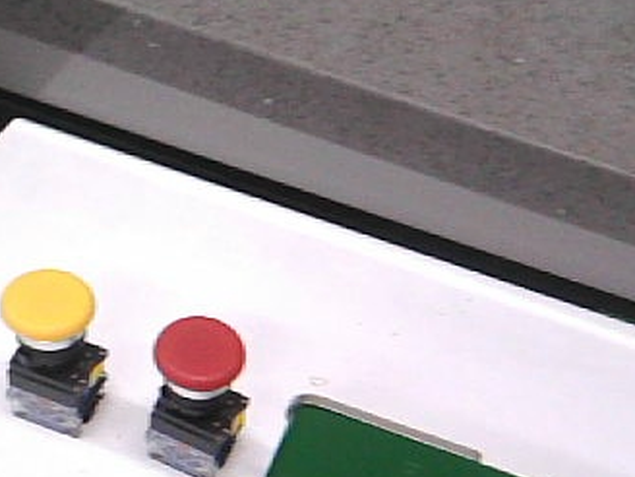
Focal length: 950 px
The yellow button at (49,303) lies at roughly 16 in from the camera.
